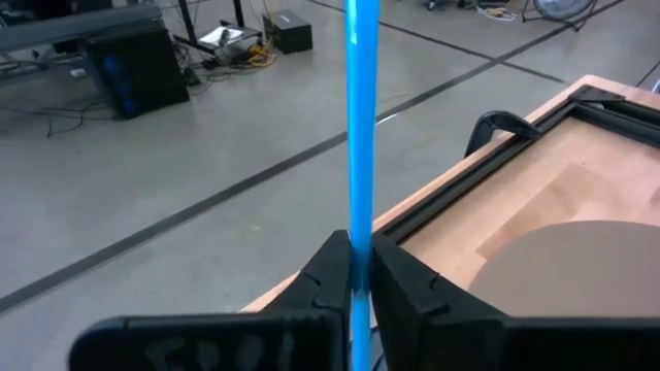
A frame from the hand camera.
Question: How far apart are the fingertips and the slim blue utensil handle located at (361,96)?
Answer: Close to 5.2 cm.

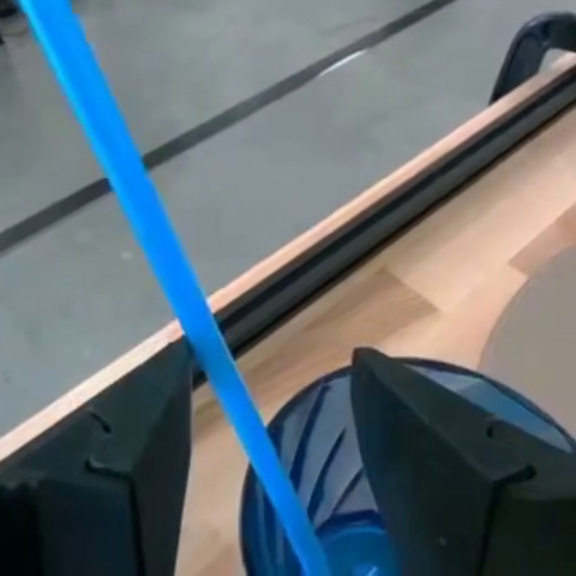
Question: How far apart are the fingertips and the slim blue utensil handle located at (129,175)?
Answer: Close to 5.0 cm.

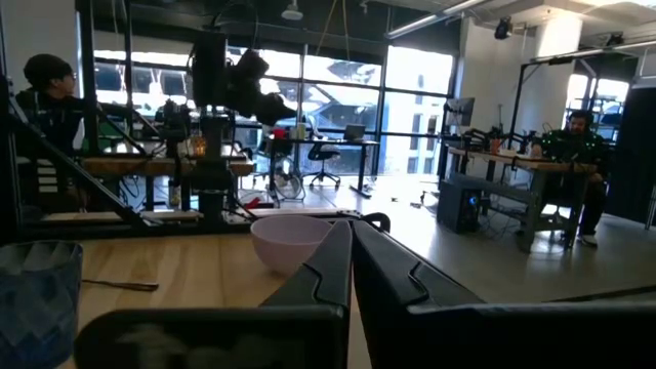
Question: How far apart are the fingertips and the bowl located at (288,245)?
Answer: Close to 41.9 cm.

